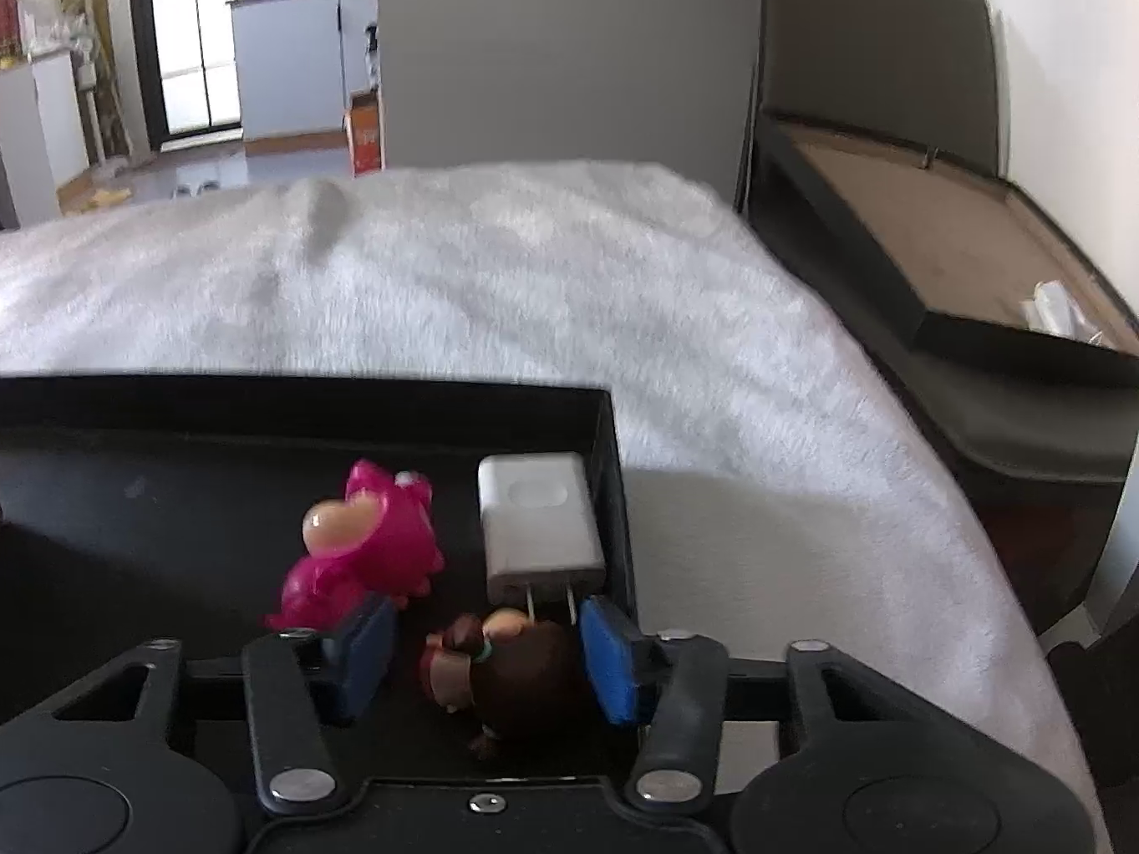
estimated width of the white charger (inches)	1.3
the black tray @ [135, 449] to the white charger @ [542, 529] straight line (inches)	6.7
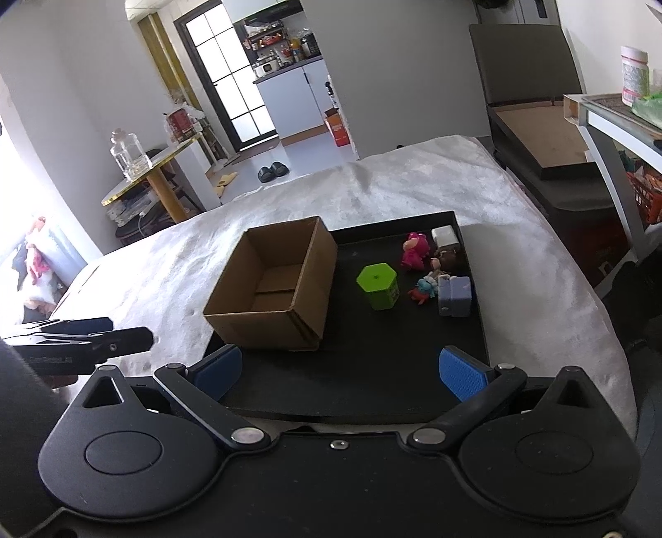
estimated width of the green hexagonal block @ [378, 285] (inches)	1.9
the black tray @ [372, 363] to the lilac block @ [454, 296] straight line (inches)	5.0
